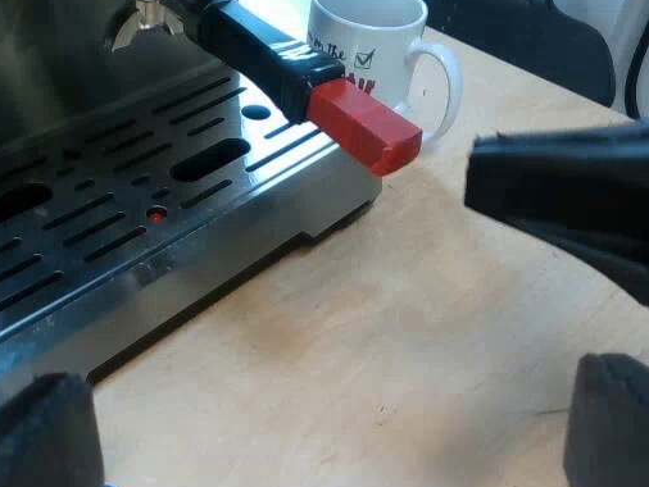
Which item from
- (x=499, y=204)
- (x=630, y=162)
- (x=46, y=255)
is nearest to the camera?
(x=630, y=162)

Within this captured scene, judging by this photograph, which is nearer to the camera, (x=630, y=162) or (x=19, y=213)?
(x=630, y=162)

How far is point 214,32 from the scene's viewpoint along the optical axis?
0.357 meters

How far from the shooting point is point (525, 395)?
41.7 centimetres

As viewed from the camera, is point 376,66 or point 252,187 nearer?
point 252,187

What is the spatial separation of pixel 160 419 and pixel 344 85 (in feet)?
0.594

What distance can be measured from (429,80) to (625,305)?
27.3 centimetres

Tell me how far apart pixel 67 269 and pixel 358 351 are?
159 mm

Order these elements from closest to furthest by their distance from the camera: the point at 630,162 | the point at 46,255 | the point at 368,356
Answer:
1. the point at 630,162
2. the point at 46,255
3. the point at 368,356

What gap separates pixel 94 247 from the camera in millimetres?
374

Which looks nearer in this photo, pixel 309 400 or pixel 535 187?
pixel 535 187

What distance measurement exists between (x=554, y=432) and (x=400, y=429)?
3.17 inches

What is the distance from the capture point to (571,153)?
24.0cm

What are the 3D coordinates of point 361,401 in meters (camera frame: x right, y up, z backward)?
(0.019, -0.081, -0.398)

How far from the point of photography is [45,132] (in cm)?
43.6

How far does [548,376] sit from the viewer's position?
0.430 meters

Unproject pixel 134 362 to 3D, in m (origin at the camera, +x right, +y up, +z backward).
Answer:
(-0.097, -0.061, -0.396)

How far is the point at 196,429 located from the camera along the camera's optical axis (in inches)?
14.64

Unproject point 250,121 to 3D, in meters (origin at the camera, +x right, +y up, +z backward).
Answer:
(-0.045, 0.075, -0.476)

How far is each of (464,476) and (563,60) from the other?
0.871 meters

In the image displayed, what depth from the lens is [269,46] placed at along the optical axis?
1.100 feet

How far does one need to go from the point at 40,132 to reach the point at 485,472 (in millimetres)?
298

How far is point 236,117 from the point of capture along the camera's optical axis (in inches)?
18.78
